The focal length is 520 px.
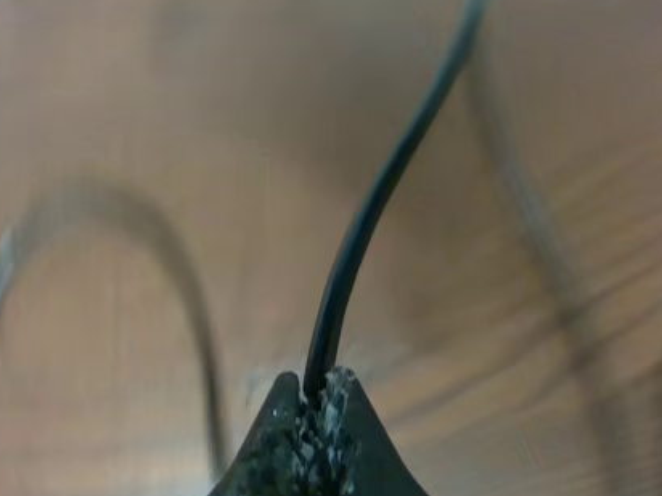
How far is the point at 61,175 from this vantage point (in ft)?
1.001

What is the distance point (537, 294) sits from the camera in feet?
0.918

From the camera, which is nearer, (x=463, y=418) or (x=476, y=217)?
(x=463, y=418)

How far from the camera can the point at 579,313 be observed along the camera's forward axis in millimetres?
277

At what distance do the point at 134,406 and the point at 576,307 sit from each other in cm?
24.0

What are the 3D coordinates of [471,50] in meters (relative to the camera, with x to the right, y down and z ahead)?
(0.083, -0.117, 0.312)

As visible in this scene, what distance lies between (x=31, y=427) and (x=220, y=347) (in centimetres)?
11.3

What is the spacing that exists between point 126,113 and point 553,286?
0.871 feet

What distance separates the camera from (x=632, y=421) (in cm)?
26.4

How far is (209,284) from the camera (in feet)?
0.945

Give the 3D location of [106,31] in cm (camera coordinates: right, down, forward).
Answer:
(-14.4, -13.9, 32.4)

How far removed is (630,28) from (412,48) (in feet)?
0.417

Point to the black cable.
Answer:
(355, 248)

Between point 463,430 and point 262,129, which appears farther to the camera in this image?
point 262,129

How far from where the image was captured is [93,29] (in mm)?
324

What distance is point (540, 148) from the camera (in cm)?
29.7

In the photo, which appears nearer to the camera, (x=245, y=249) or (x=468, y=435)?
(x=468, y=435)

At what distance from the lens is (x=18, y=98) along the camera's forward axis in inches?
12.48
